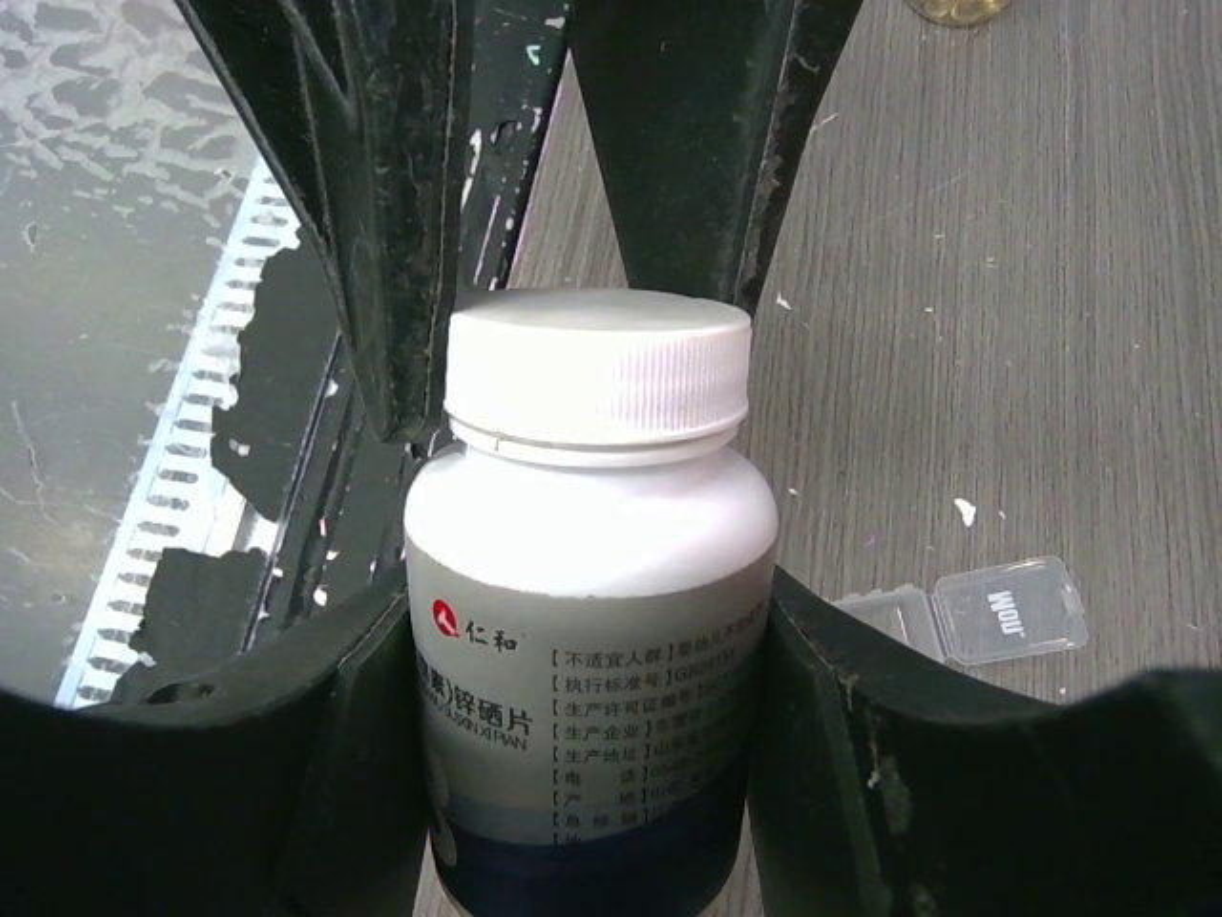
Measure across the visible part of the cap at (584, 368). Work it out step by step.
Real size ≈ 3.6 cm
Edges: (447, 368), (747, 368)
Size in the image = 747 - 447 = 300 px
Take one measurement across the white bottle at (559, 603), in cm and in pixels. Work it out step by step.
Real size ≈ 4.5 cm
Edges: (411, 603), (766, 603)
Size in the image = 766 - 411 = 355 px
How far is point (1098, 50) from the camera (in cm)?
32.8
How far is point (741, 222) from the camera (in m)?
0.100
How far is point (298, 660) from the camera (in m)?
0.087
